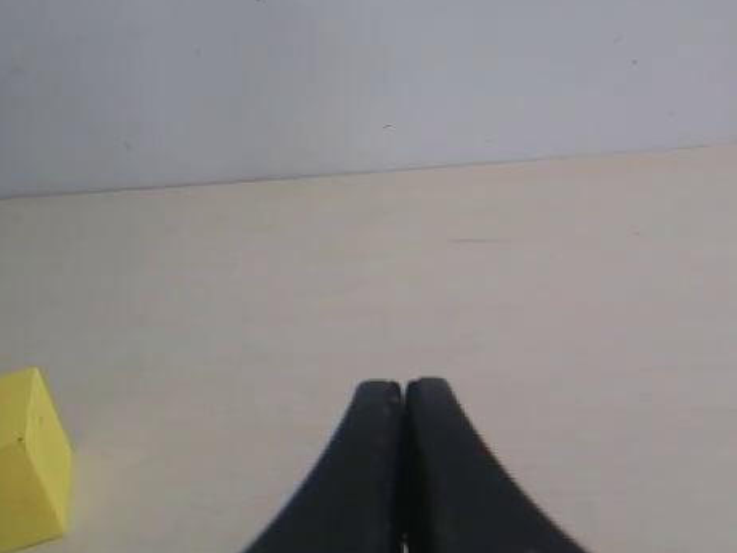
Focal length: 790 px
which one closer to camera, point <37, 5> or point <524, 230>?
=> Point <524, 230>
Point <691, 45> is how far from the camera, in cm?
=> About 59.2 cm
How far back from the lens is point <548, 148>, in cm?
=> About 64.1 cm
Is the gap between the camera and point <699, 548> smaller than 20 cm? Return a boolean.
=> False
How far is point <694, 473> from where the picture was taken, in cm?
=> About 34.8 cm
